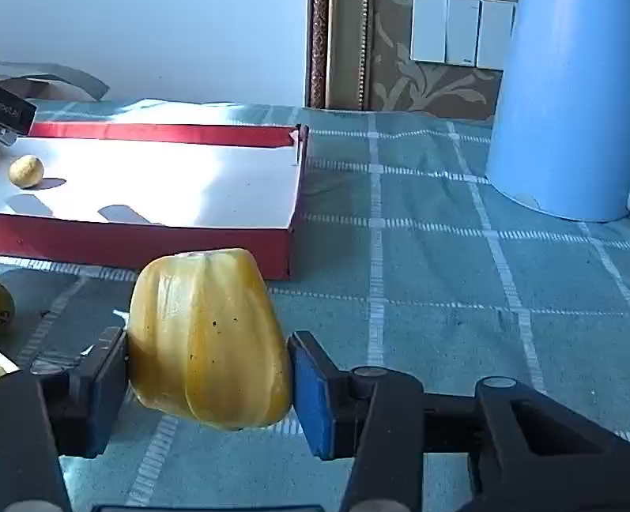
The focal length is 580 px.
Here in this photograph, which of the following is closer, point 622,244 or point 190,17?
point 622,244

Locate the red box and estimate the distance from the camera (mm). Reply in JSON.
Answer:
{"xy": [86, 238], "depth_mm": 344}

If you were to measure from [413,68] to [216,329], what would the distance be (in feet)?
2.19

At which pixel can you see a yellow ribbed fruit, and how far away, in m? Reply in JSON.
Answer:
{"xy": [208, 338], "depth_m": 0.125}

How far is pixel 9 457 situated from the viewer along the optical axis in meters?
0.07

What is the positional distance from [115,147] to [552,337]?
393mm

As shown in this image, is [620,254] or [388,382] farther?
[620,254]

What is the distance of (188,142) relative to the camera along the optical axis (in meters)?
0.51

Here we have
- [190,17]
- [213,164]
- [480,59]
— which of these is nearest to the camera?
[213,164]

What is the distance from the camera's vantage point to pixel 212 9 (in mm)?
774

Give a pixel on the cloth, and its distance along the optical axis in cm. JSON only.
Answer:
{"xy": [529, 306], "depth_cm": 35.5}

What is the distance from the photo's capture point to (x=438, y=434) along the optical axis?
0.09 meters

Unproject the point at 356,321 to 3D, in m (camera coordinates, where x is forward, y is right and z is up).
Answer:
(0.331, 0.024, -0.037)

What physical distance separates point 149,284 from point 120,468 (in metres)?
0.13

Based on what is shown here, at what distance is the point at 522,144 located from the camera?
0.48 metres

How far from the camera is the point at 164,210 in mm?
427

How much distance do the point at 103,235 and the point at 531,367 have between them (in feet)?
0.85

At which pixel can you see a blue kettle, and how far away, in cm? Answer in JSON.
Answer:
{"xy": [600, 77], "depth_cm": 42.2}

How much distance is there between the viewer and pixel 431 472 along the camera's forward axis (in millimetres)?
216

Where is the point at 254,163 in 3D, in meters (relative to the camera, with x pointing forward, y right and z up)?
(0.496, -0.050, 0.079)

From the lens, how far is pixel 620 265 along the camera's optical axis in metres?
0.41
